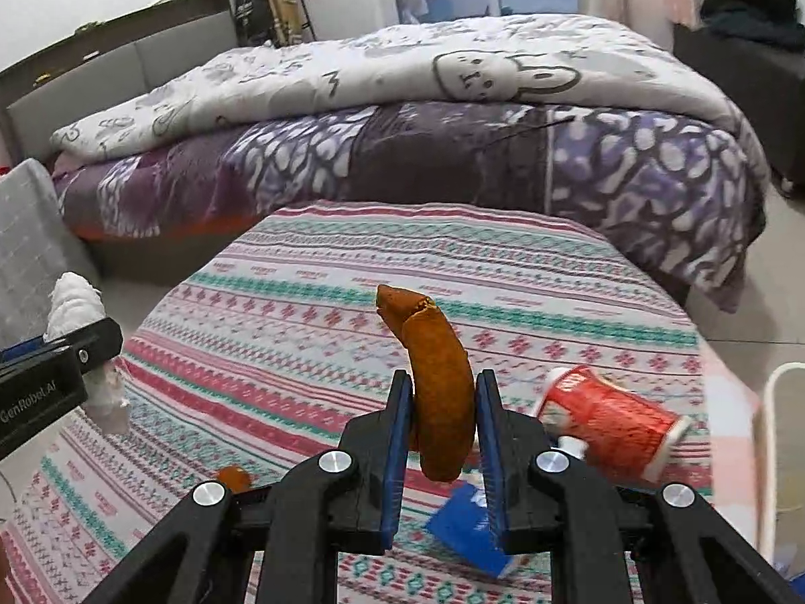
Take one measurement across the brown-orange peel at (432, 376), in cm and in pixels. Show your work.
Real size ~ 5.7 cm
Edge pixels: (411, 290), (458, 476)
Size in the image = sqrt((458 - 411)**2 + (476 - 290)**2) = 192 px
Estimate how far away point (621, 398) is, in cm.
22.4
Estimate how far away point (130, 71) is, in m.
1.286
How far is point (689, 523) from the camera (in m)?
0.053
